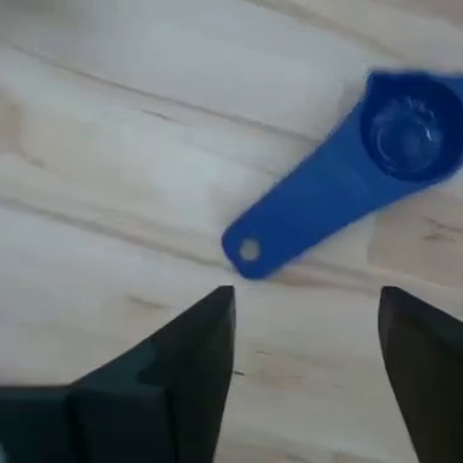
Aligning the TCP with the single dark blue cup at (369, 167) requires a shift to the right.
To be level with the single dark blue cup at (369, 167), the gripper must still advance 0.09 m.
